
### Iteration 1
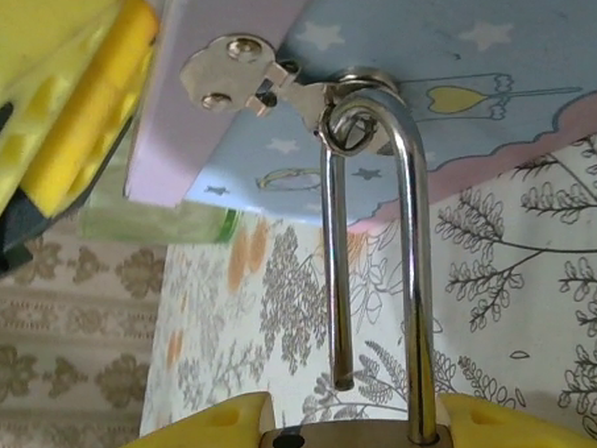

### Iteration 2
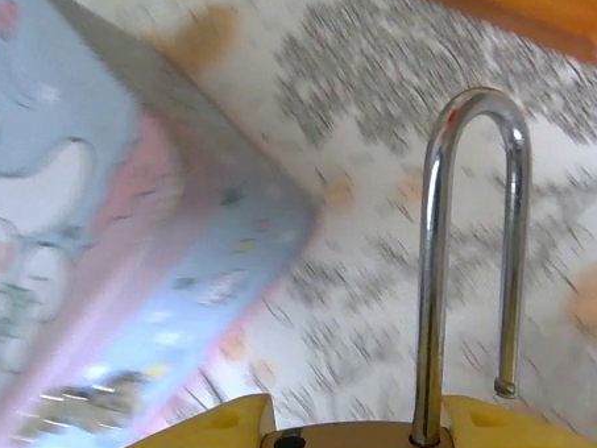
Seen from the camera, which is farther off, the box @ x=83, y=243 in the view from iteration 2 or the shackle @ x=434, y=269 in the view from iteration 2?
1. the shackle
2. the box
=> 2
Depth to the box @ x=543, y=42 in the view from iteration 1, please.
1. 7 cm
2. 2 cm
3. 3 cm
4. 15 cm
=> 1
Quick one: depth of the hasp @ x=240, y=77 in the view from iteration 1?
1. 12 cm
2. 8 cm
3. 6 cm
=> 2
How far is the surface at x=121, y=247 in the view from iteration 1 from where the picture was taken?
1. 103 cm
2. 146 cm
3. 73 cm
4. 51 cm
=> 3
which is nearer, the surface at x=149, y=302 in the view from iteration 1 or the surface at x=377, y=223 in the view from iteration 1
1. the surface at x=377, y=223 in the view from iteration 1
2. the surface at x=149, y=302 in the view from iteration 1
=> 1
